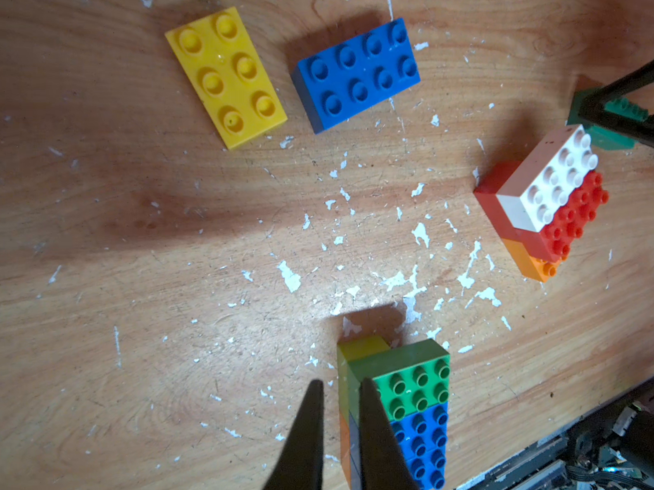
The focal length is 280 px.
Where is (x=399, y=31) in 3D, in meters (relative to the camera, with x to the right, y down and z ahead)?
(0.039, -0.105, 0.141)

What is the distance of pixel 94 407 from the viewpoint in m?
0.154

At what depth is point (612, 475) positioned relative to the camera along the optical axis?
13.65 inches

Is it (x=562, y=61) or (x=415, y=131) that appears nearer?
(x=415, y=131)

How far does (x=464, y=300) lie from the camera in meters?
0.221

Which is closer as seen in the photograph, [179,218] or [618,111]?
[179,218]

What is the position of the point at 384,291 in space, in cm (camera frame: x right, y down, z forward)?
(4.2, 3.1, 19.6)

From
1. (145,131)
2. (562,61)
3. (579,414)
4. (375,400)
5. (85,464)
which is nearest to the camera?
(375,400)

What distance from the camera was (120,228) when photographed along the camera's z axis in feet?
0.462

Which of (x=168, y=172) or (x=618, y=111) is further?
(x=618, y=111)

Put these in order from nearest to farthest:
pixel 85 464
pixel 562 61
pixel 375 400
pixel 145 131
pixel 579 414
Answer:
pixel 375 400 < pixel 145 131 < pixel 85 464 < pixel 562 61 < pixel 579 414

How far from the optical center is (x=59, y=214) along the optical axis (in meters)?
0.133

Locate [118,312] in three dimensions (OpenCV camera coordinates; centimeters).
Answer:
(-10.5, 3.2, 14.8)

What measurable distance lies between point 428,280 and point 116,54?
21.5 cm

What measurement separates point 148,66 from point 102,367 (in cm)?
14.2

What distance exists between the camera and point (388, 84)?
0.145 metres

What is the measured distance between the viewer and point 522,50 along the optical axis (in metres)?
0.192

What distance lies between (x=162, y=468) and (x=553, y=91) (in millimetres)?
366

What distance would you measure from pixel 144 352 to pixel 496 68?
279 millimetres

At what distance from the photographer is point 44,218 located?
0.131 metres

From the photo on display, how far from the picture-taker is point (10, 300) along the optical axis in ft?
0.440

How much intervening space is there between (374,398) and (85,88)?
0.167 m

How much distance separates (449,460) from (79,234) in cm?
31.9
